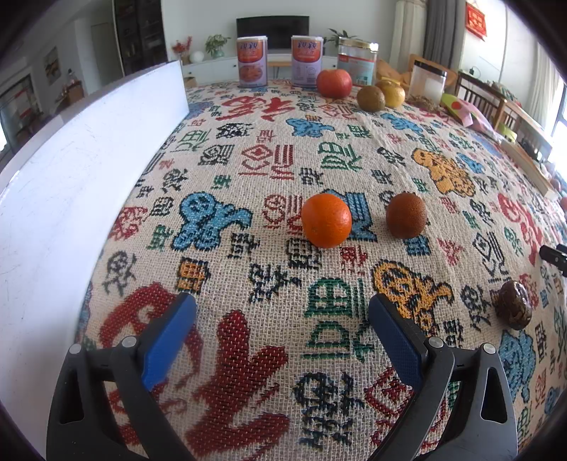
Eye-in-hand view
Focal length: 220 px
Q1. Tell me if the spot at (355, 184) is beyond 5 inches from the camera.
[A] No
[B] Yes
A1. B

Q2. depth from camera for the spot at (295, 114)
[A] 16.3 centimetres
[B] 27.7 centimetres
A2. B

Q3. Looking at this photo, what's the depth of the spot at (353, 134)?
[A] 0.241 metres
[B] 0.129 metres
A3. A

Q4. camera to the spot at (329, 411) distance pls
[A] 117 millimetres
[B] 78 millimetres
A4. B

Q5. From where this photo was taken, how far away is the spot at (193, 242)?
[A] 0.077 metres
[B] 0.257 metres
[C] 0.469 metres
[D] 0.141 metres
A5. D

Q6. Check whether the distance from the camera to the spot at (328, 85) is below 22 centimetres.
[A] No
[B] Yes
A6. A

